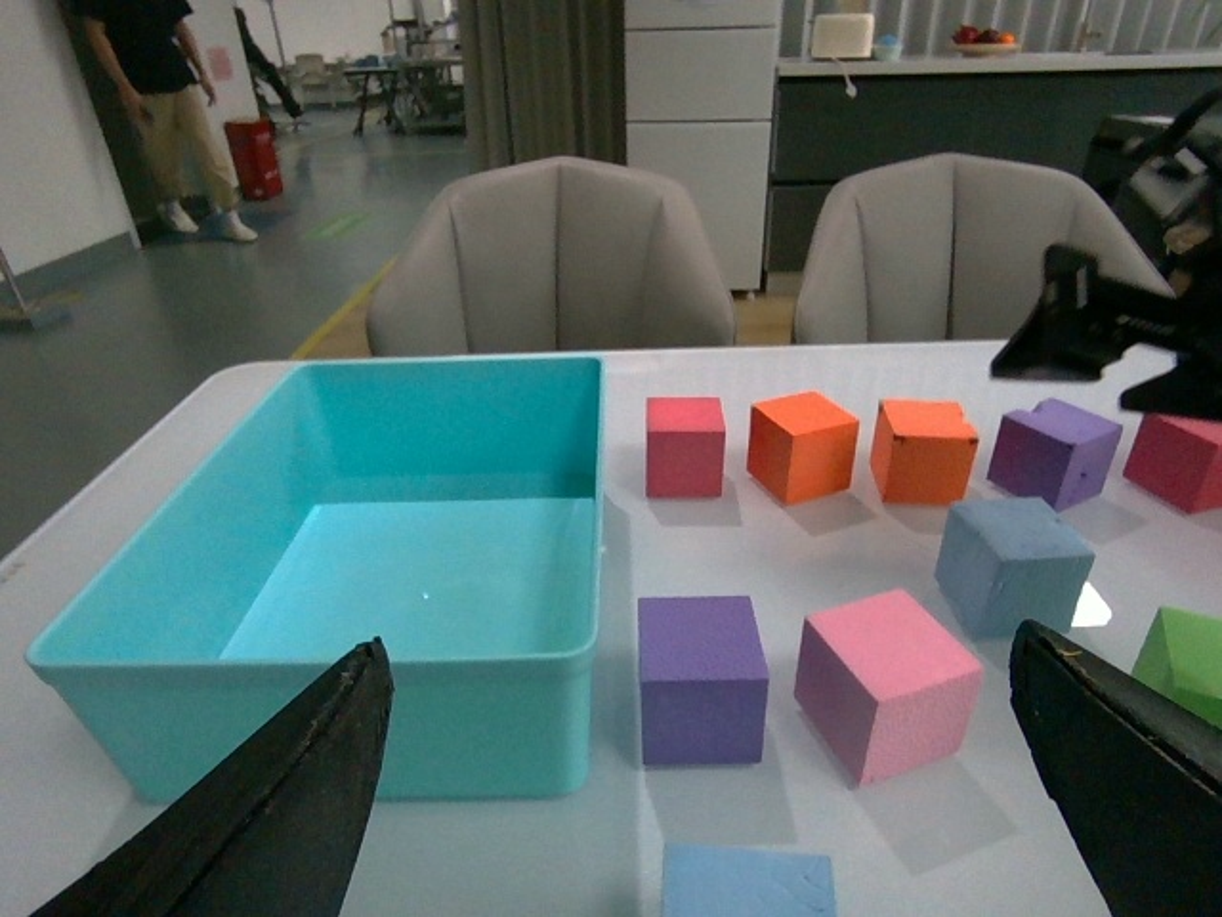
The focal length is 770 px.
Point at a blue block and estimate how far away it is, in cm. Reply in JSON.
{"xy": [707, 879], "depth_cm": 26.8}
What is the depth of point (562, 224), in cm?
106.3
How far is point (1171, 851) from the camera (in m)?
0.075
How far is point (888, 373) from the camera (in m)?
0.796
